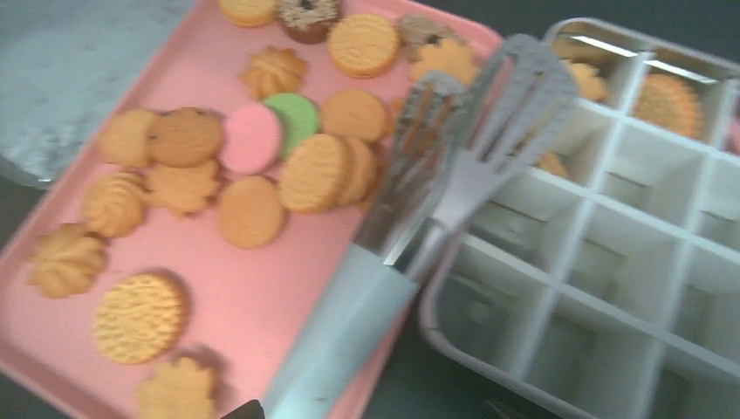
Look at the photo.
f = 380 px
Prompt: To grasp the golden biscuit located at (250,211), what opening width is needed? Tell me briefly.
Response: Probably around 3.7 cm.

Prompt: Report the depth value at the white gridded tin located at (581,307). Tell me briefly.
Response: Roughly 16.3 cm.

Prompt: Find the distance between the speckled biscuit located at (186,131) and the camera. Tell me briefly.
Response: Somewhere near 22.2 cm.

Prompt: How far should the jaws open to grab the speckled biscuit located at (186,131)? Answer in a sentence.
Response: I'd estimate 4.2 cm.

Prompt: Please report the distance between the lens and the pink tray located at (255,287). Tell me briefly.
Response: Estimated at 21.1 cm.

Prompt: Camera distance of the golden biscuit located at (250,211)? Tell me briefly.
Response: 21.8 cm, roughly.

